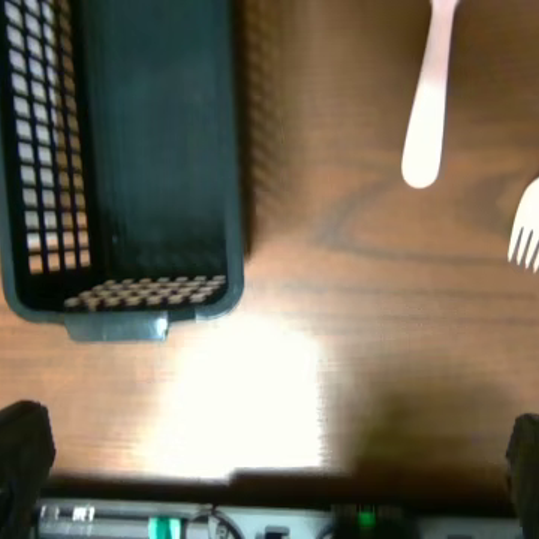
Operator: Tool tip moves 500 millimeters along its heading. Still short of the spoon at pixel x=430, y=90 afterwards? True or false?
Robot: False.
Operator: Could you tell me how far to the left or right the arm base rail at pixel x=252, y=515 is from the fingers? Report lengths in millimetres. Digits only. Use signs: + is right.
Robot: -16
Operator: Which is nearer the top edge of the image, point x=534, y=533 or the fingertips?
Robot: The fingertips.
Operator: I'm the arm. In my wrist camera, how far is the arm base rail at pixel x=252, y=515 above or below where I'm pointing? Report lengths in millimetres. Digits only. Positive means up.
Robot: -201
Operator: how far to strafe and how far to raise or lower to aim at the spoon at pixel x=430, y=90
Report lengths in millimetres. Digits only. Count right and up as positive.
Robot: 93, 47
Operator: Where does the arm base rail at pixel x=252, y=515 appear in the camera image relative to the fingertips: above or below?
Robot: Below.
